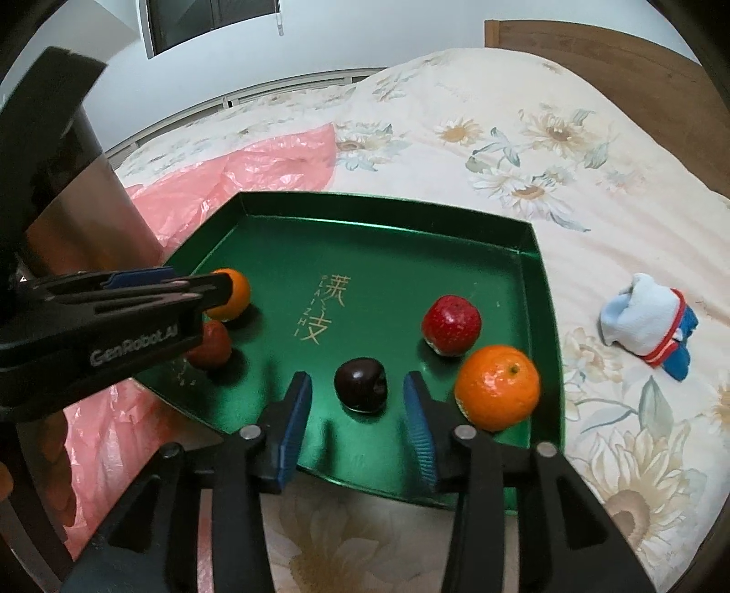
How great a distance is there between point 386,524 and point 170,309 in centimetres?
12.6

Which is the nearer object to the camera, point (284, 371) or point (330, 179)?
point (284, 371)

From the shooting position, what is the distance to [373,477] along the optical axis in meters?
0.122

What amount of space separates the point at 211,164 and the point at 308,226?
31.5 cm

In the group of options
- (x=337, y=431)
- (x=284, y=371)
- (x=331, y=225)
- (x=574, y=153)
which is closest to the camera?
(x=337, y=431)

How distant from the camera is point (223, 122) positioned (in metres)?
0.778

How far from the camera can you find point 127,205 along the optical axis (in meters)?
0.190

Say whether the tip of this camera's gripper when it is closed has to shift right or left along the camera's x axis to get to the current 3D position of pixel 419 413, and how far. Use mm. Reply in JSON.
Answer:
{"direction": "right", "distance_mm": 21}

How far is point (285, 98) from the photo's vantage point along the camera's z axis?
88.9cm

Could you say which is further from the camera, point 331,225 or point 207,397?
point 331,225

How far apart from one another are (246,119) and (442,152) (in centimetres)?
71.1

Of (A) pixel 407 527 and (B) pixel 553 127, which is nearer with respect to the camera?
(A) pixel 407 527

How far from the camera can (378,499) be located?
0.364 ft

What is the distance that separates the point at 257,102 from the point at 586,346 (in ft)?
4.399

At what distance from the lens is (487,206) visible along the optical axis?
0.854ft

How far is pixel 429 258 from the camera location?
0.728 feet

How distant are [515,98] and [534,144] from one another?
0.502 ft

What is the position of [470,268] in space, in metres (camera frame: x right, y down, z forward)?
(0.091, -0.030, 0.212)

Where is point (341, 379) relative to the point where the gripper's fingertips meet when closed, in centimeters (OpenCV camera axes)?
(-0.9, 0.0, 0.6)

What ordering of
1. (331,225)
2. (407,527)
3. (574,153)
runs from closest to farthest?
(407,527)
(331,225)
(574,153)

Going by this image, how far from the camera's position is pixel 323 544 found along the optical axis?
0.309ft

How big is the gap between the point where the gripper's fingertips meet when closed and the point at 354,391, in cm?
0.6

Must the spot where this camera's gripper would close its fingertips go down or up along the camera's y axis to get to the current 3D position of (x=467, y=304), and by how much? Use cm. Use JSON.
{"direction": "up", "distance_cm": 3.7}

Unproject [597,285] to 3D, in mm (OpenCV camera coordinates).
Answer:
(214, -18, 183)

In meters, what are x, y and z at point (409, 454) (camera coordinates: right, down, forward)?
(0.026, 0.077, 0.129)

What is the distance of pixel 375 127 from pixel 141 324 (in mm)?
552

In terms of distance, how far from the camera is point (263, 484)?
63mm
